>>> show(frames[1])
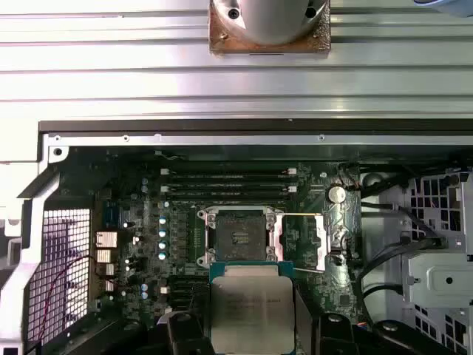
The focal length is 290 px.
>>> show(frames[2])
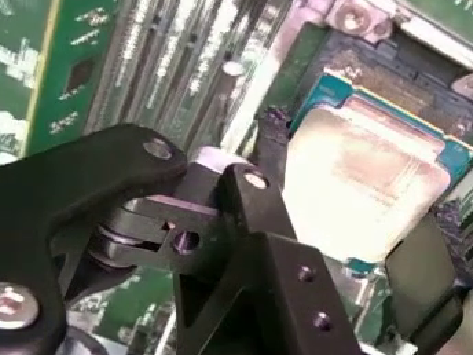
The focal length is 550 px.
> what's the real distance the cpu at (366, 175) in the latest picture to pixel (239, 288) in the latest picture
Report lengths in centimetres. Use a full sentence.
The vector from the cpu at (366, 175) in the latest picture to pixel (239, 288) in the latest picture has a length of 6.3 centimeters.
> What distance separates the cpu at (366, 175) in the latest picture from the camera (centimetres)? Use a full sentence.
From the lens, the cpu at (366, 175) in the latest picture is about 13.9 centimeters away.
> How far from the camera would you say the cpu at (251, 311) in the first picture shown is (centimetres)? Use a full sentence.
From the lens, the cpu at (251, 311) in the first picture shown is about 14.9 centimeters away.
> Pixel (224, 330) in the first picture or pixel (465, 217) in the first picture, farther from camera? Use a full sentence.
Between pixel (224, 330) in the first picture and pixel (465, 217) in the first picture, the greater distance from the camera belongs to pixel (465, 217) in the first picture.
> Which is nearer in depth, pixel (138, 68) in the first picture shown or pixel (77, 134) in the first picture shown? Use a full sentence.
Of pixel (138, 68) in the first picture shown and pixel (77, 134) in the first picture shown, the shallower in depth is pixel (77, 134) in the first picture shown.
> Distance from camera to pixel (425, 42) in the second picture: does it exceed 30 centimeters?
No.
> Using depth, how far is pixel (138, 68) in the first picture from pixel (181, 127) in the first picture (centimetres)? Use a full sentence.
A string stretched from pixel (138, 68) in the first picture to pixel (181, 127) in the first picture would measure 23.1 centimeters.
